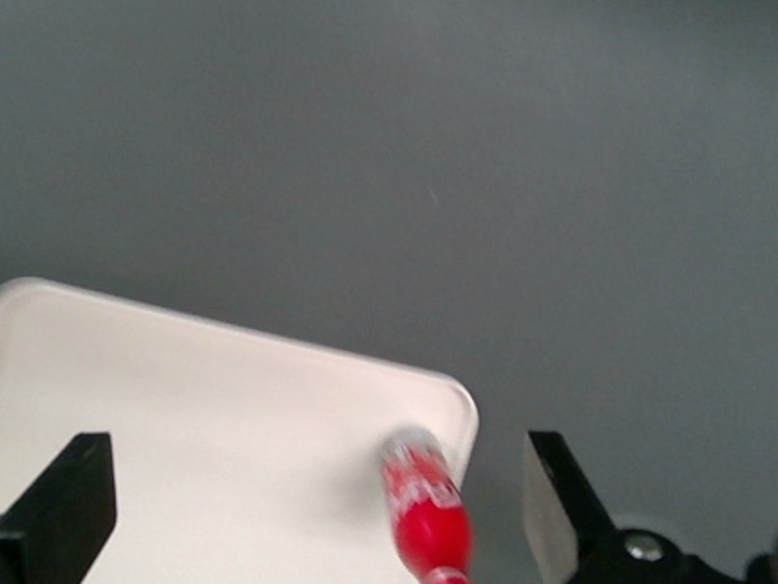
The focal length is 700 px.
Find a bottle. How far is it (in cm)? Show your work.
Pixel: (429, 519)
Edges: (394, 540), (469, 525)
Size in pixels = sqrt((469 - 394)^2 + (540 - 525)^2) = 76 px
Actual size ≈ 5.0 cm
Depth = focal length * actual size / size in pixels = 700 * 5.0 / 76 = 46.1 cm
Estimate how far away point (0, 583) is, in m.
0.097
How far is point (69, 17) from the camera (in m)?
0.491
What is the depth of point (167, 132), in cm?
50.7
